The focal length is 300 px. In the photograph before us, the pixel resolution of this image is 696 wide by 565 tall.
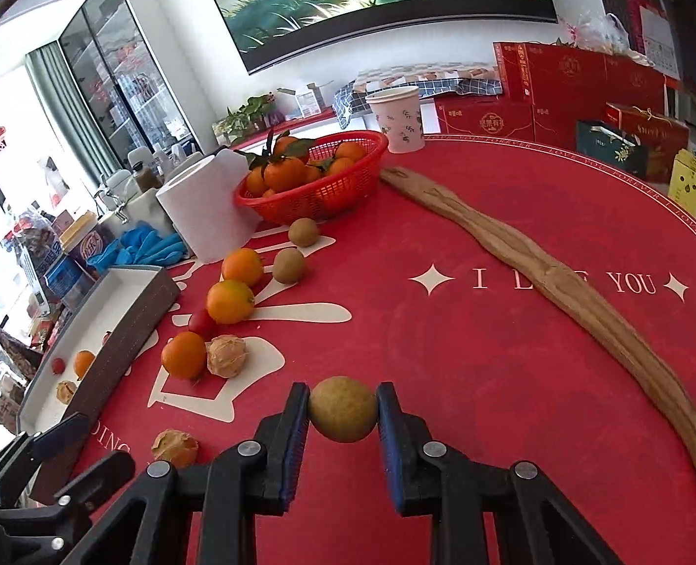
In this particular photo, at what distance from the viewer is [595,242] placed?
0.169 metres

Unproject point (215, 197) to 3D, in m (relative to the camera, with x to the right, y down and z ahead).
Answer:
(-0.131, -0.088, 0.274)

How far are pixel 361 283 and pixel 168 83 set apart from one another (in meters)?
2.150

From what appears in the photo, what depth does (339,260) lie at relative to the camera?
23.7 cm

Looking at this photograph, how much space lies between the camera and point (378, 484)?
0.363ft

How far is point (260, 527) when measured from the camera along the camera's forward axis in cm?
10.5

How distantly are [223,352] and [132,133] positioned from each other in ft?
8.589

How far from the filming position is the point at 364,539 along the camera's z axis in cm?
9.3

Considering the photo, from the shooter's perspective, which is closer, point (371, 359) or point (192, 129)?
point (371, 359)

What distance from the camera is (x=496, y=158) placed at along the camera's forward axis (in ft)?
0.979

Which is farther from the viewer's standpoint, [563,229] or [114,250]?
[114,250]

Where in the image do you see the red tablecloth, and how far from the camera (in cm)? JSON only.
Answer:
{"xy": [512, 351], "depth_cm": 13.7}

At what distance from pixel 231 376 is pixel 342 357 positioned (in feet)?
0.254

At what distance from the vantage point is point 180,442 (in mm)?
131

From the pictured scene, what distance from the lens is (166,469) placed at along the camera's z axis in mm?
58

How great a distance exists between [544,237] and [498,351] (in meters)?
0.108

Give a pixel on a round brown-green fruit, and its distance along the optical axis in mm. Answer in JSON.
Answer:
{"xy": [343, 409], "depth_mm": 98}

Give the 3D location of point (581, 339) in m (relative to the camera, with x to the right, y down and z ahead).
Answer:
(0.126, 0.027, 0.126)

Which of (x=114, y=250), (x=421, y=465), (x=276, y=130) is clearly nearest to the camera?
(x=421, y=465)
